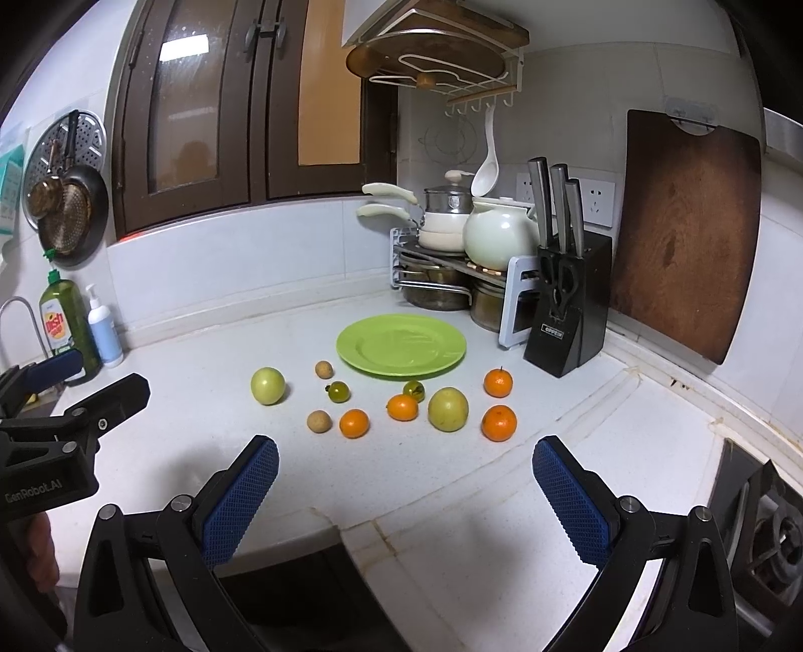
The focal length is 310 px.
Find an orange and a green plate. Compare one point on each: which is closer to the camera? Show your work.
Orange: at (500, 420), depth ≈ 33.5 cm
Green plate: at (383, 345), depth ≈ 54.5 cm
Compare the depths: 33.5 < 54.5
Closer to the camera: orange
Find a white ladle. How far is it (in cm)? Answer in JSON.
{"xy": [486, 177], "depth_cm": 57.4}
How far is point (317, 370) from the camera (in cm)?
45.2
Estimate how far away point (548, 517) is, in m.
0.246
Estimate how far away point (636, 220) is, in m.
0.397
